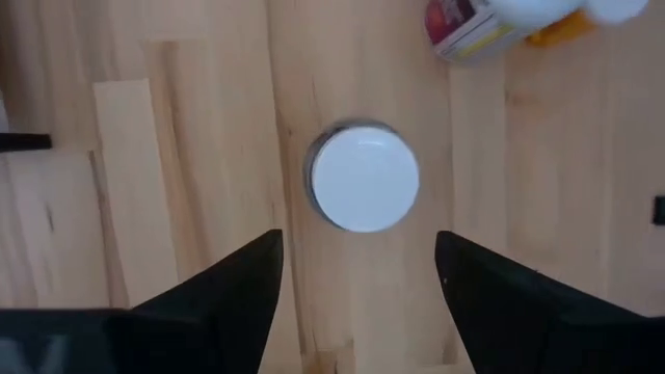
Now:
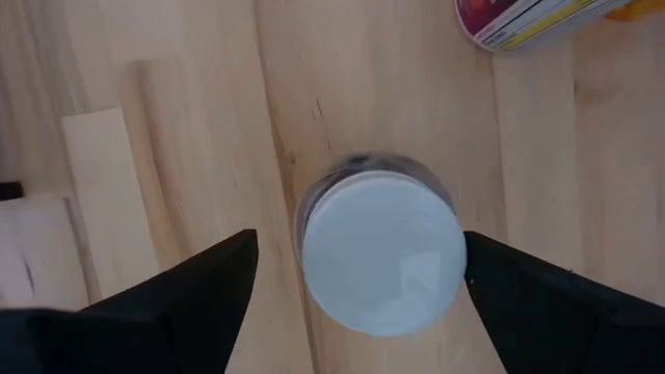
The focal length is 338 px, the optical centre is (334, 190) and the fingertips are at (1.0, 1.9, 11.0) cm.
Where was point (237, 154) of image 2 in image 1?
[244, 124]
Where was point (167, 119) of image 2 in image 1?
[188, 92]
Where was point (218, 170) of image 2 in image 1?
[228, 138]
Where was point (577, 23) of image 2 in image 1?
[502, 45]
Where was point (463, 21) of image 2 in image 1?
[429, 35]
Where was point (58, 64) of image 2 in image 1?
[96, 38]
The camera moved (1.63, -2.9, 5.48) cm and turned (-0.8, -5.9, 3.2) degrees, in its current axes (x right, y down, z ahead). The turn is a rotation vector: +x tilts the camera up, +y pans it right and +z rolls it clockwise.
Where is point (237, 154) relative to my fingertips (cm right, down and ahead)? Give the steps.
Same point in image 1: (244, 124)
Lens distortion: small
Corrected for the turn = (244, 124) rotated by (0.8, 5.9, -3.2) degrees = (277, 125)
Disparity in x = 277 - 237 = 40 px
Pixels from centre = 277 - 334 = -57 px
Depth = (focal length * move right - pixels from centre * move ahead) / disparity = (338 * 1.63 - (-57) * 5.48) / 40 = (550.94 - (-312.36)) / 40 = 863.3 / 40 = 21.6 cm
Right of the camera = (x - centre x) * depth / focal length = (237 - 334) * 21.6 / 338 = -6.2 cm
Down from the camera = (y - centre y) * depth / focal length = (154 - 190) * 21.6 / 338 = -2.3 cm
Offset = (right, down, depth) - fingertips = (-6.2, -2.3, 21.6) - (1.0, 1.9, 11.0) = (-7.2, -4.2, 10.6) cm
Would closing now pinch that exact spot? no
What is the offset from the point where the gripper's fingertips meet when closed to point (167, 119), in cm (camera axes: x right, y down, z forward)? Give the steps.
Same point in image 1: (188, 92)
Lens distortion: small
Corrected for the turn = (188, 92) rotated by (0.8, 5.9, -3.2) degrees = (222, 98)
Disparity in x = 222 - 167 = 55 px
Pixels from centre = 222 - 334 = -112 px
Depth = (focal length * move right - pixels from centre * move ahead) / disparity = (338 * 1.63 - (-112) * 5.48) / 55 = (550.94 - (-613.76)) / 55 = 1164.7 / 55 = 21.2 cm
Right of the camera = (x - centre x) * depth / focal length = (167 - 334) * 21.2 / 338 = -10.5 cm
Down from the camera = (y - centre y) * depth / focal length = (119 - 190) * 21.2 / 338 = -4.5 cm
Offset = (right, down, depth) - fingertips = (-10.5, -4.5, 21.2) - (1.0, 1.9, 11.0) = (-11.5, -6.4, 10.2) cm
Would closing now pinch that exact spot? no
